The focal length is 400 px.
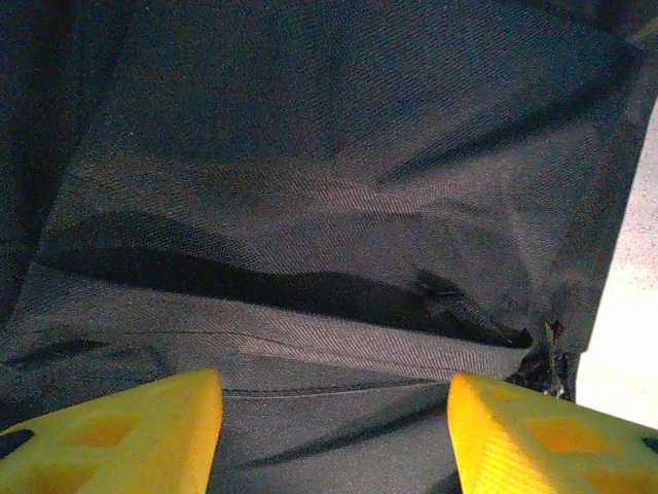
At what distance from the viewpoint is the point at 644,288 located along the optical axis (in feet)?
1.402

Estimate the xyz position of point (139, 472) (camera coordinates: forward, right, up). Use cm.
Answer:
(5.7, -2.7, -3.2)

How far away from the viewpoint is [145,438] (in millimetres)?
63

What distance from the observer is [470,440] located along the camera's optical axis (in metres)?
0.080

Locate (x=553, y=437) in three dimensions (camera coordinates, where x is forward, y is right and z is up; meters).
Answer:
(0.070, 0.040, -0.034)

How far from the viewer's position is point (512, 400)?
2.95 inches

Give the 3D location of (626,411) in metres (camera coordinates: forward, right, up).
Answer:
(0.437, 0.329, -0.182)

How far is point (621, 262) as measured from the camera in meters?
0.400

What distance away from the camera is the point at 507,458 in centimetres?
6.5

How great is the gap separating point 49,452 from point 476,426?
0.072m

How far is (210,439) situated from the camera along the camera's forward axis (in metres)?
0.087

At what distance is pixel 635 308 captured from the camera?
0.423 metres

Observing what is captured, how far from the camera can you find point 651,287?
435 mm

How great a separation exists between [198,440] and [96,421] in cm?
2.0

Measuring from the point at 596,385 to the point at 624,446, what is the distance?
0.425 m

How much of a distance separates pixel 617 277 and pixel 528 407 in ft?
1.355
